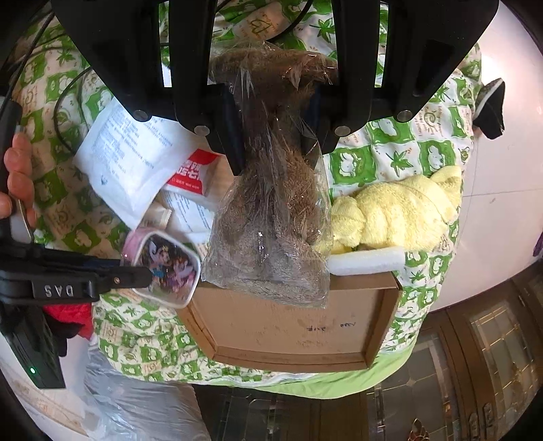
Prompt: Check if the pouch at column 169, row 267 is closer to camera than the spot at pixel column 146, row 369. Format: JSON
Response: {"estimate": true}

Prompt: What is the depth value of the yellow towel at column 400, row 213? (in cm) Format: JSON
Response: {"estimate_cm": 15.0}

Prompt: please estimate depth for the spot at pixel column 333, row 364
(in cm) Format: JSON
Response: {"estimate_cm": 29.0}

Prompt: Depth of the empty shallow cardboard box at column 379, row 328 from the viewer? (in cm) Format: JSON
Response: {"estimate_cm": 23.7}

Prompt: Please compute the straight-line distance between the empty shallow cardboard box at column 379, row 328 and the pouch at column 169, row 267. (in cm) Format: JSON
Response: {"estimate_cm": 27.9}

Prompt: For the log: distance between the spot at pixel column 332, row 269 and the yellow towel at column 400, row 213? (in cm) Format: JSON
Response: {"estimate_cm": 7.7}

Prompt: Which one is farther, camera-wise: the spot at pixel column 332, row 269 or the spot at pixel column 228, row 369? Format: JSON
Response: {"estimate": "spot at pixel column 228, row 369"}

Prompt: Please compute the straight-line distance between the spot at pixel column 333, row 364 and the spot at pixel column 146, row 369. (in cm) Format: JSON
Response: {"estimate_cm": 36.5}

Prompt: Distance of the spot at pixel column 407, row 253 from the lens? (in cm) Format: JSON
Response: {"estimate_cm": 19.5}

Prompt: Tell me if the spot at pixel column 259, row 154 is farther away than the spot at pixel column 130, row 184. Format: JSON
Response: {"estimate": false}

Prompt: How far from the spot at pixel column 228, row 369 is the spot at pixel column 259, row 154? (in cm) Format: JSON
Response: {"estimate_cm": 45.5}

